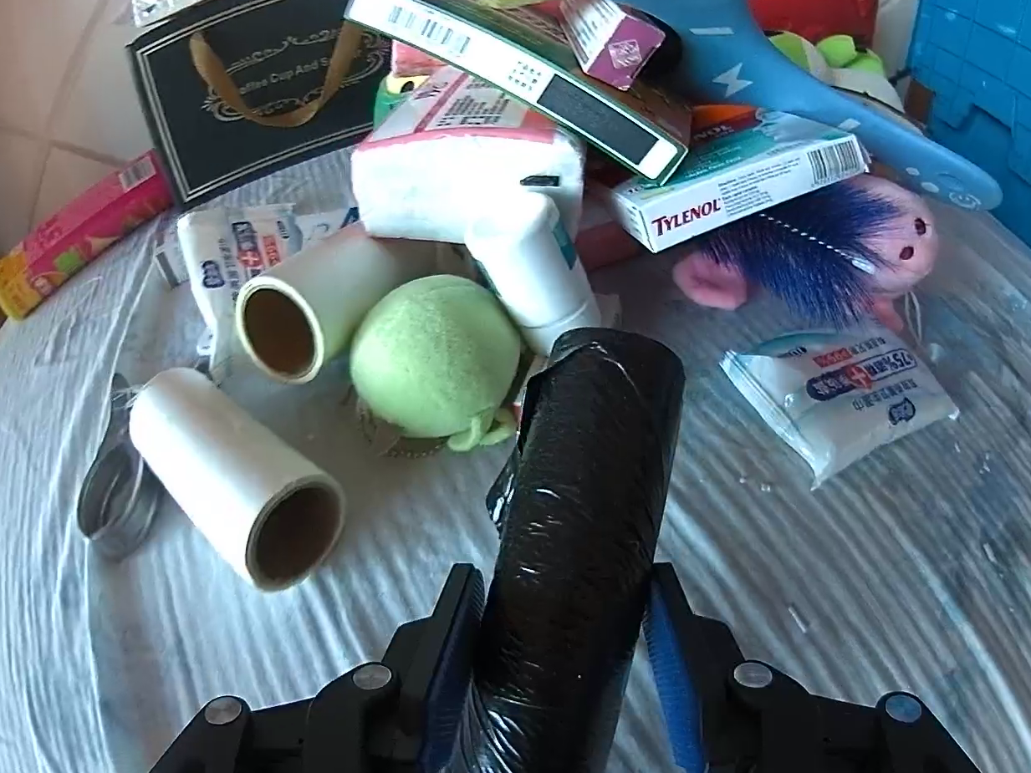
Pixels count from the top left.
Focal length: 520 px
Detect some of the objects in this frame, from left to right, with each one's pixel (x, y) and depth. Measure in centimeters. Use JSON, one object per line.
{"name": "white wet wipes packet", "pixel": [223, 247], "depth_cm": 20.2}
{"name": "white plastic film roll", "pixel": [269, 512], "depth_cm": 15.8}
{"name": "white plastic film roll", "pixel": [295, 316], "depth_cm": 18.4}
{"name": "green plush ball", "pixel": [438, 356], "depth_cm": 17.4}
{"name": "white plastic film roll", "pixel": [544, 288], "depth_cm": 17.8}
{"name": "white wet wipes packet", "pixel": [835, 399], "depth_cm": 19.9}
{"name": "purple pink plush toy", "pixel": [842, 252], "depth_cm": 19.3}

